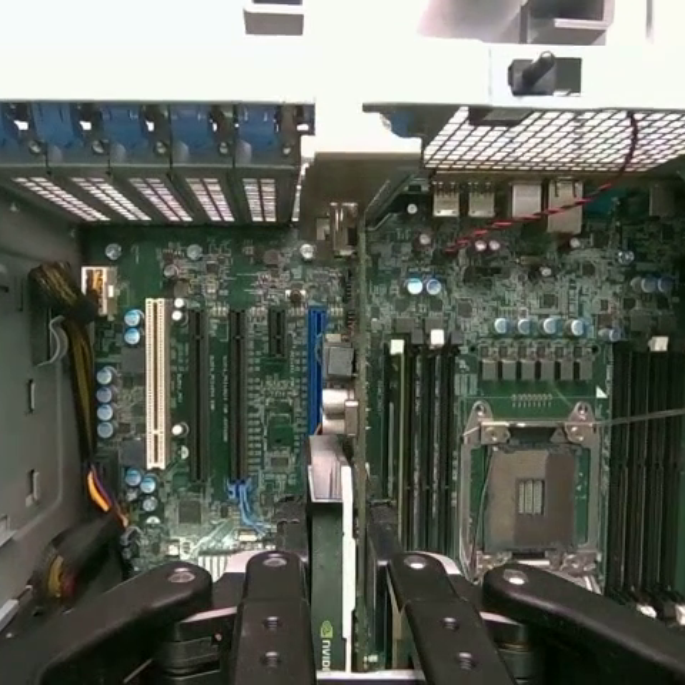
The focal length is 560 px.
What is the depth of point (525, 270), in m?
0.296
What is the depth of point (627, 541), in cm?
30.1
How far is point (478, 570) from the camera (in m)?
0.298
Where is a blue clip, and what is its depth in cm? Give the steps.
Position in the image: (57, 122)
Endpoints: (34, 128), (80, 124)
Span in the image = sqrt((80 - 34)**2 + (128 - 124)**2) = 46 px
Physical span ~ 1.4 cm
Distance = focal length * physical span / span in the image = 560 * 1.4 / 46 = 17.0 cm
